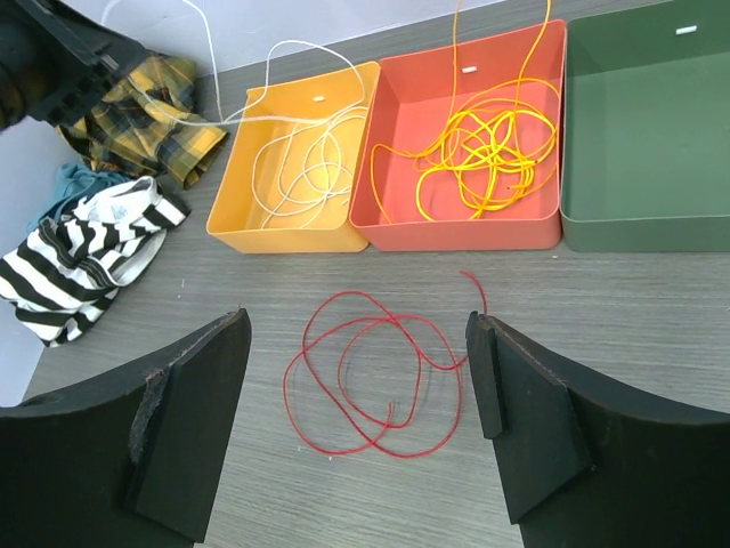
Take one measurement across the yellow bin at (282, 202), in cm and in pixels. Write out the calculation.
Real span ≈ 20.6 cm
Edge pixels: (286, 253), (297, 80)
Apparent span = sqrt((297 - 286)^2 + (253 - 80)^2) = 173 px
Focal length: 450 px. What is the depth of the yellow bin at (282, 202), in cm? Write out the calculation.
Depth = focal length * real span / apparent span = 450 * 20.6 / 173 = 53.6 cm
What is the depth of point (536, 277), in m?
0.385
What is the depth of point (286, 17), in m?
0.604
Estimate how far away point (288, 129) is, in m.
0.591
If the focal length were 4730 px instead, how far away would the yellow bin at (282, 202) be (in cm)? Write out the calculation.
Depth = focal length * real span / apparent span = 4730 * 20.6 / 173 = 563.2 cm
